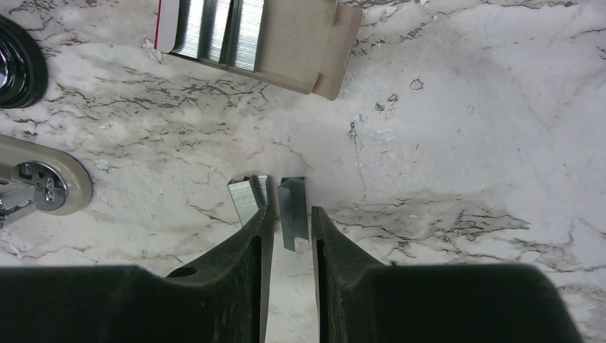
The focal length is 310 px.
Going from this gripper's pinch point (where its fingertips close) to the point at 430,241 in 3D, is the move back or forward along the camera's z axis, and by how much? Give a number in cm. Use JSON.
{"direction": "forward", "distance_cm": 2.3}

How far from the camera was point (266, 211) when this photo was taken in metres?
0.133

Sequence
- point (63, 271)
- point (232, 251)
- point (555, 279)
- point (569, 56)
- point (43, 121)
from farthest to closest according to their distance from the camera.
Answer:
point (555, 279)
point (43, 121)
point (569, 56)
point (232, 251)
point (63, 271)

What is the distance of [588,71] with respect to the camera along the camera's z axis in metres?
0.136

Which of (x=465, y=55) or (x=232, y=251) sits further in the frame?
(x=465, y=55)

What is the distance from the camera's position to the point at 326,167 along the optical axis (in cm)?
15.9

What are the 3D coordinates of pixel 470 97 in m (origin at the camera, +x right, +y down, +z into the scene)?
(0.077, -0.035, 0.143)

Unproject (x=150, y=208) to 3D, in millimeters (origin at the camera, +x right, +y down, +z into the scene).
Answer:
(-86, 20, 173)

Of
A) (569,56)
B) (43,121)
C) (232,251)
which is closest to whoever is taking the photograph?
(232,251)

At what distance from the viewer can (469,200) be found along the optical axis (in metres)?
0.162

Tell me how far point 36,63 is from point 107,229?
0.303 ft

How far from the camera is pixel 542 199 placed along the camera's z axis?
16.0 centimetres

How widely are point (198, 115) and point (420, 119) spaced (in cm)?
10.8

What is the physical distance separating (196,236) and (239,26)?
0.378 ft

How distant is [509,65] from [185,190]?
0.169m

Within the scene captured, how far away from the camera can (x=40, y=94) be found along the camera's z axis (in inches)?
5.86

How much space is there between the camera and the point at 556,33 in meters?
0.131

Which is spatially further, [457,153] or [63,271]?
[457,153]

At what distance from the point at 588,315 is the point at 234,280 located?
0.232m

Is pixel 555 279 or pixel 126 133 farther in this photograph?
pixel 555 279

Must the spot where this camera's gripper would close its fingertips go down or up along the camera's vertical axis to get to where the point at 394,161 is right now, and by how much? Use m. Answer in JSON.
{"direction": "up", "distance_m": 0.025}

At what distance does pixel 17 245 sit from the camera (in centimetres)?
18.7

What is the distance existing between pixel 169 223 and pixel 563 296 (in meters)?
0.236

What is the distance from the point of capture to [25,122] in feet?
0.515

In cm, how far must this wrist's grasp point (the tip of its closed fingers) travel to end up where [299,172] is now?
2.3

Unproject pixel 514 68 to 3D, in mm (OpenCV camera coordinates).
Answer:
(94, -47, 137)

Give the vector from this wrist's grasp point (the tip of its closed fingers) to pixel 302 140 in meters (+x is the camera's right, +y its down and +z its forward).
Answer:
(0.004, -0.035, 0.005)
